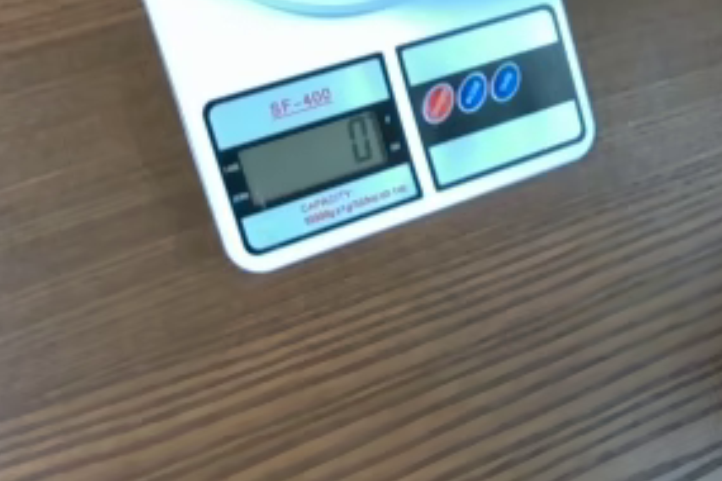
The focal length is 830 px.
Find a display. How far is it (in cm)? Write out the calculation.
Location: (325, 153)
Opposite edges: (246, 181), (378, 137)
Apparent span = √((378 - 246)² + (181 - 137)²) = 139 px
Physical span ≈ 5.0 cm
Distance from the camera = focal length · physical span / apparent span = 830 · 5.0 / 139 = 29.9 cm
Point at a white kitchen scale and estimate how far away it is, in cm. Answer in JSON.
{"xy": [381, 94], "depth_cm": 29.7}
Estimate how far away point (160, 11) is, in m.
0.277
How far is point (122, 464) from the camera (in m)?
0.278
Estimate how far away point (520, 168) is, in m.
0.316
